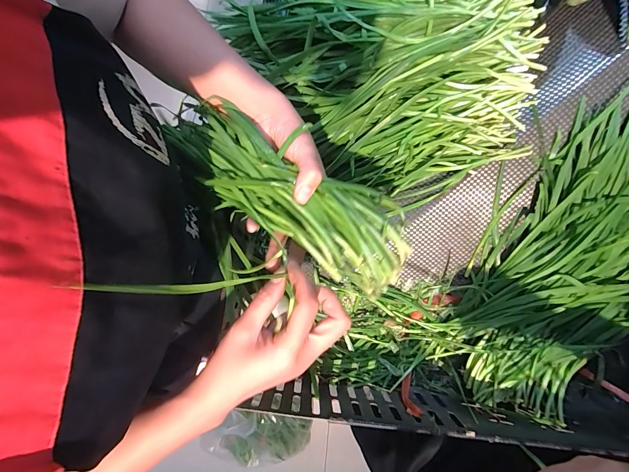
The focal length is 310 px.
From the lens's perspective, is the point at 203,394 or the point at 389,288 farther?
the point at 389,288

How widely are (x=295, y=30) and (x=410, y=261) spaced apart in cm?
34.6

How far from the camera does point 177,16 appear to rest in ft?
1.001

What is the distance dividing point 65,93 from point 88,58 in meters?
0.045

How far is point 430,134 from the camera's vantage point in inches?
14.73

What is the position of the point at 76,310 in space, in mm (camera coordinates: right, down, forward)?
(-133, 41, 171)

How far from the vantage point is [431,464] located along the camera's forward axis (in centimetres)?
58.5

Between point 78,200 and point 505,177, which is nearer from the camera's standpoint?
point 78,200

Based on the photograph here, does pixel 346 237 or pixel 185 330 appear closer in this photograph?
pixel 346 237

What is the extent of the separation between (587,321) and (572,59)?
0.340 meters

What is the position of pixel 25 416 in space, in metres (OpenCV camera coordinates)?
(-0.155, 0.096, 0.164)

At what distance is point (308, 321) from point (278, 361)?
38 mm

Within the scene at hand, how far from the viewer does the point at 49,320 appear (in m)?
0.161

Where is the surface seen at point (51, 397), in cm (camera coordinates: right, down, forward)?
(-14.8, 9.1, 17.2)

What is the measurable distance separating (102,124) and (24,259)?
91 mm

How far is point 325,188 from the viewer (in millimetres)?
280

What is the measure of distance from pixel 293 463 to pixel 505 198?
4.969 ft

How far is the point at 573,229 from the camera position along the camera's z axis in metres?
0.396

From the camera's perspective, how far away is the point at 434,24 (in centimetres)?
33.6

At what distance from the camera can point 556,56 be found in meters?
0.386

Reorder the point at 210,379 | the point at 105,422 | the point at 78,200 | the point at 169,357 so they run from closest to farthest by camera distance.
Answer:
the point at 78,200 < the point at 105,422 < the point at 210,379 < the point at 169,357

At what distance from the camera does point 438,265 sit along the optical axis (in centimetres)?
45.0

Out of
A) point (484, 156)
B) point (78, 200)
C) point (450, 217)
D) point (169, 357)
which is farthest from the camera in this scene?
point (450, 217)
